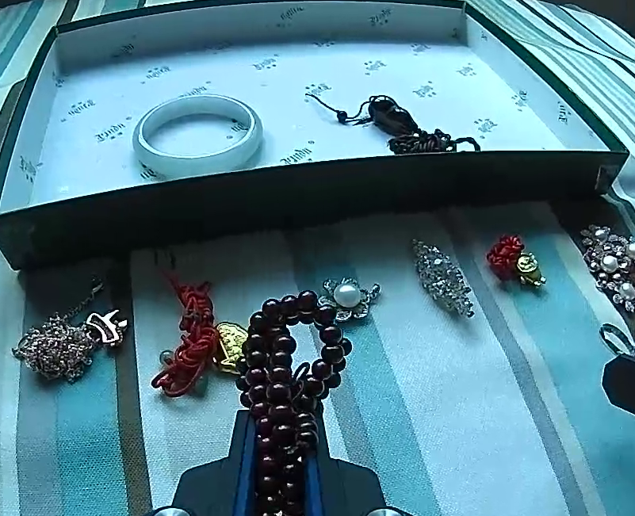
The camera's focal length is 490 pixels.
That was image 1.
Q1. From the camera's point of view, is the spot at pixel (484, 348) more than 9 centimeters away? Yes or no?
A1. yes

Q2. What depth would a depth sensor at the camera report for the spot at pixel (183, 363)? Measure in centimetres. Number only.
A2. 16.2

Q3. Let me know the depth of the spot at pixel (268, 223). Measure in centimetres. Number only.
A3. 21.3

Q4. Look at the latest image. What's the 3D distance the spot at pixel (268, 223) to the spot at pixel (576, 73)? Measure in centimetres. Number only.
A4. 35.6

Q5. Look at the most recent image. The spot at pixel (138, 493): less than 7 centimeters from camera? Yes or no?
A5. no

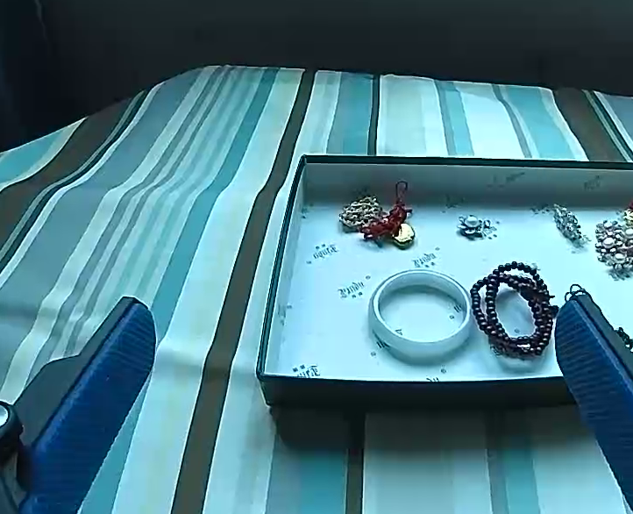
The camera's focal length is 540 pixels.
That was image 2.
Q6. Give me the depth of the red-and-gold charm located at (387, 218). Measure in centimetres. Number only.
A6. 40.7

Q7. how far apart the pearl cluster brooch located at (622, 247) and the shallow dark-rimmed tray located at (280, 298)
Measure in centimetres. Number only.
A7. 26.3

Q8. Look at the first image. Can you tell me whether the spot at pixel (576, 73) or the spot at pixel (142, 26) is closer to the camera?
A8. spot at pixel (142, 26)

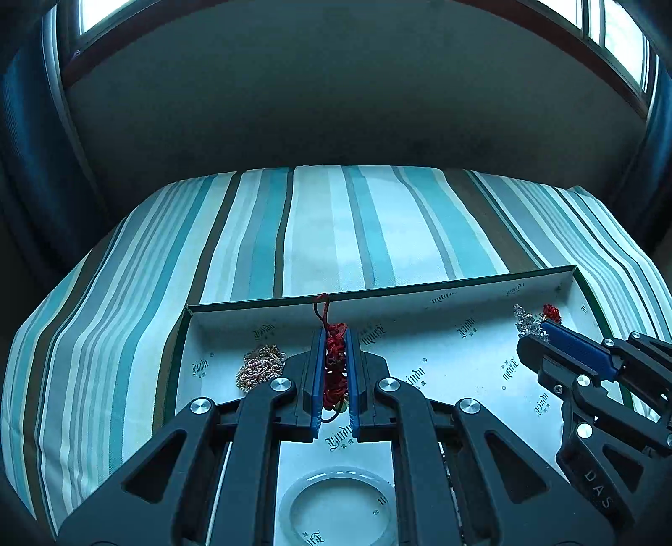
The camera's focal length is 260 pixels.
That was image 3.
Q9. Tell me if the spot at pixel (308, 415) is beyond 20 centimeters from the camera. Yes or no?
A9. no

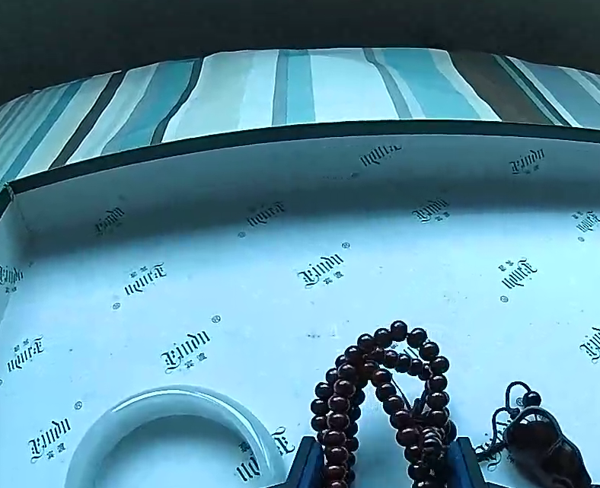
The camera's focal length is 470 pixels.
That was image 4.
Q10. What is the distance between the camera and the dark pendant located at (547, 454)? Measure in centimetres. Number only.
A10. 10.5

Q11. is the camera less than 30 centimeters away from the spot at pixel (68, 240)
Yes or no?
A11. yes

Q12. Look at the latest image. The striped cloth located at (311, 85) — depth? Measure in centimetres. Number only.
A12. 31.4

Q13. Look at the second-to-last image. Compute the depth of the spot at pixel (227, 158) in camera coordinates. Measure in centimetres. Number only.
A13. 53.6

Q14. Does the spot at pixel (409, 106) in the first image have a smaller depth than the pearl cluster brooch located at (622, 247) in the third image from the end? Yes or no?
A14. yes

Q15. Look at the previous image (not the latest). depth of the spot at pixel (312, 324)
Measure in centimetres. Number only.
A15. 17.0

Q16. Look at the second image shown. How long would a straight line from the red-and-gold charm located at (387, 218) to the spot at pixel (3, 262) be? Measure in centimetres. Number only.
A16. 31.7

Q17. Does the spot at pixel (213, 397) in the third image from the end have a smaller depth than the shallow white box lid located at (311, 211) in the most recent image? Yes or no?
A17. no

